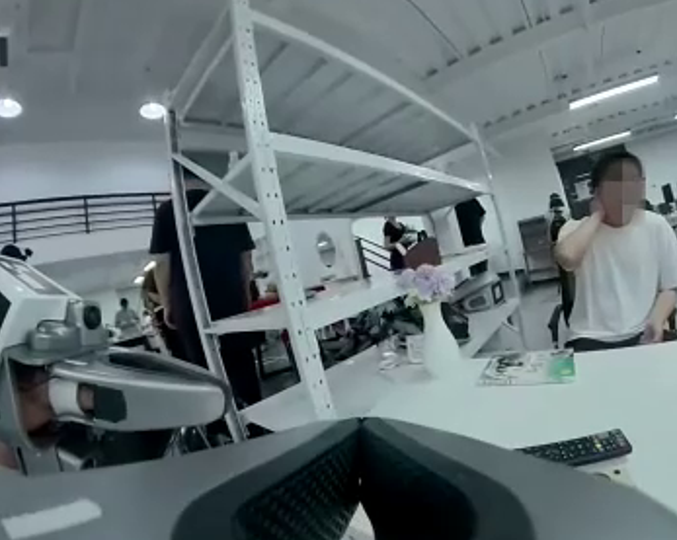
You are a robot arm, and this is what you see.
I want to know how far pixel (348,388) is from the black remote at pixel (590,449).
2.9 feet
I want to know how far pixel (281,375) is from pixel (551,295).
13.4 feet
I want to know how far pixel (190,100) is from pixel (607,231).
5.5 feet
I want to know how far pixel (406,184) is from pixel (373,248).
15.3 feet
